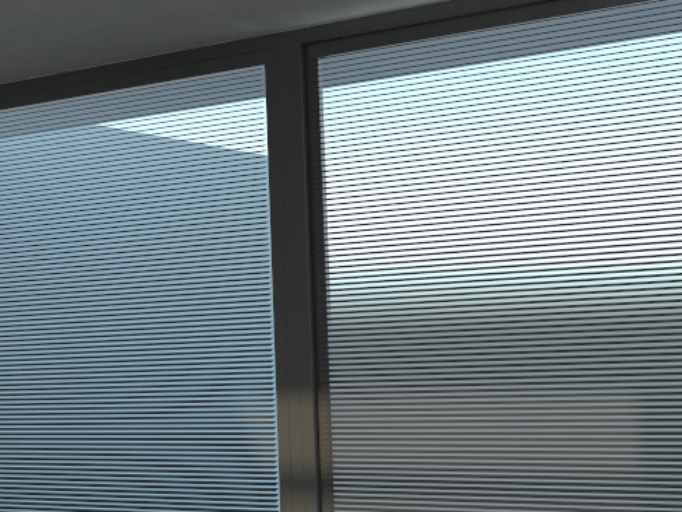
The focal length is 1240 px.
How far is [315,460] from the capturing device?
405 centimetres

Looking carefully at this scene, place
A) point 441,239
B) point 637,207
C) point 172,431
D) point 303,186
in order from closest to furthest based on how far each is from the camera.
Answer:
point 637,207, point 441,239, point 303,186, point 172,431

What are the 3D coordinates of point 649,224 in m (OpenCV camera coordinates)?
(0.87, -0.09, 3.43)

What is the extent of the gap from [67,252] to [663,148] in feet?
7.51

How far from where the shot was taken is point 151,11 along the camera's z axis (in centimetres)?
393

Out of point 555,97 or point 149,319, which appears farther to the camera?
point 149,319

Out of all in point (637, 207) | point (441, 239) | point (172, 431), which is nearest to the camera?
point (637, 207)

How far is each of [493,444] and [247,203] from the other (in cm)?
121

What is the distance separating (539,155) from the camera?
12.0ft

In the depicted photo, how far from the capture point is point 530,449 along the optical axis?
365 cm

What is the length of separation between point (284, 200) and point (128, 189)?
69 centimetres

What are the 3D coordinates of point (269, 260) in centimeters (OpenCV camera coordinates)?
(-23, 2, 418)

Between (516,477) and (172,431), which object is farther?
(172,431)

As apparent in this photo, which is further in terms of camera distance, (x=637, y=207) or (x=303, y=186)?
(x=303, y=186)

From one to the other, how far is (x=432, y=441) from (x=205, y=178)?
1242mm

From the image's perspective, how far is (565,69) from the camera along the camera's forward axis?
363 cm

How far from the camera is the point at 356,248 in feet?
13.1

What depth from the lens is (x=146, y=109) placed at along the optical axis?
14.9ft

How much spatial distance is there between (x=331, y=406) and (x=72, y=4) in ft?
4.79

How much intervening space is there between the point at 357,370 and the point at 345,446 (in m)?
0.26

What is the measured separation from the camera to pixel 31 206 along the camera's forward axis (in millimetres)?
4807

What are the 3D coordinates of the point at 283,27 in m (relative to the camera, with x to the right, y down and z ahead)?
(-0.18, -0.75, 4.13)

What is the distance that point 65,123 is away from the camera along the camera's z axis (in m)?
4.75
